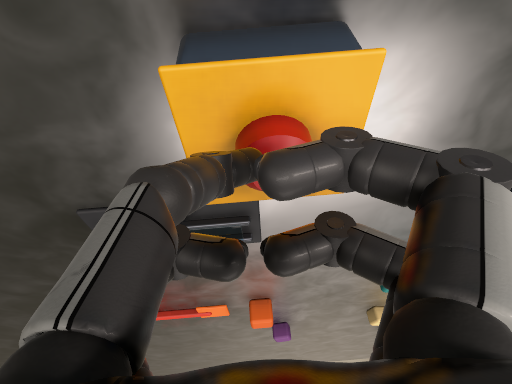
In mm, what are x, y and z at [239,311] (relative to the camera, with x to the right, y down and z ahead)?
(-32, 232, 573)

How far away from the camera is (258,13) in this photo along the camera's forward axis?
166mm

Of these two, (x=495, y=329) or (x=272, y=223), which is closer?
(x=495, y=329)

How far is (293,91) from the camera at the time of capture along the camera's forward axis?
15.0 centimetres

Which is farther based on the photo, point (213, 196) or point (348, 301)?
point (348, 301)

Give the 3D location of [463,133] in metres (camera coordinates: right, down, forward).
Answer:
(0.174, -0.049, 0.247)

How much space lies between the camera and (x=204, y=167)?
0.097m

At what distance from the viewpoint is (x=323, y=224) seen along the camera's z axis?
114 millimetres

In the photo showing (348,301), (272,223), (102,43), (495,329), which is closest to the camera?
(495,329)

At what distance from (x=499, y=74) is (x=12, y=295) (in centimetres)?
63.1

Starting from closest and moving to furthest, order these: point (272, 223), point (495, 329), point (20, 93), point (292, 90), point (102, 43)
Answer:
point (495, 329), point (292, 90), point (102, 43), point (20, 93), point (272, 223)

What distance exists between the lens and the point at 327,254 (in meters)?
0.110

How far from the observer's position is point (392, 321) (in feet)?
0.160

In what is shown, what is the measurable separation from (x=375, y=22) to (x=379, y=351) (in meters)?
0.175

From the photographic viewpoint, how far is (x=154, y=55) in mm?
180

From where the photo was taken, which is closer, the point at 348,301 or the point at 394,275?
the point at 394,275

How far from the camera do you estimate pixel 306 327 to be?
0.700 metres

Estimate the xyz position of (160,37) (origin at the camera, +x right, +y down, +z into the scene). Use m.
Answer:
(-0.056, -0.090, 0.172)

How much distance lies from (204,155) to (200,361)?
100.8cm

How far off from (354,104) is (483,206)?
0.363 feet

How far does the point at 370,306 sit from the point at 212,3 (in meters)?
0.615

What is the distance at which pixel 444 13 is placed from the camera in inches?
6.78

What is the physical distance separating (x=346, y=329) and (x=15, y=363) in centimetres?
81.3
